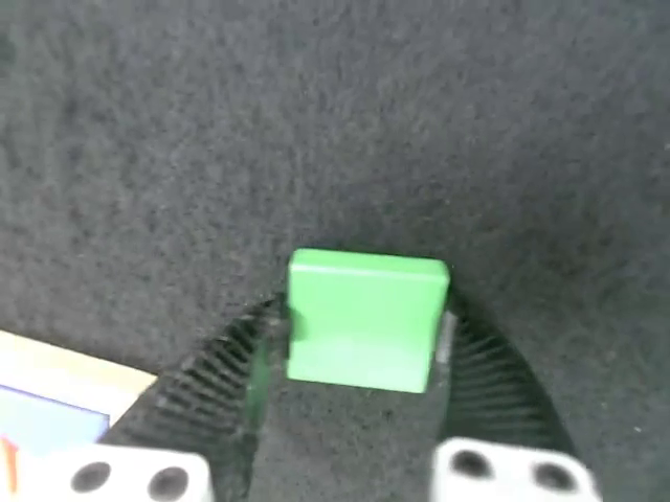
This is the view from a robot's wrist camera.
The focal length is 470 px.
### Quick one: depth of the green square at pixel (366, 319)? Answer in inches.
The depth is 4.5 inches.

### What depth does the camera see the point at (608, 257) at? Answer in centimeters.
The camera is 11.6 centimeters from the point at (608, 257).

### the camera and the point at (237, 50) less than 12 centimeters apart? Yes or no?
Yes.

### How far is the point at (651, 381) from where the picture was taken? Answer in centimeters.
It's roughly 13.4 centimeters from the lens.

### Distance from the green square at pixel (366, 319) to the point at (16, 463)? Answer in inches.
About 4.9 inches.

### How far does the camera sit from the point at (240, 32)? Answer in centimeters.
9.5 centimeters, roughly.

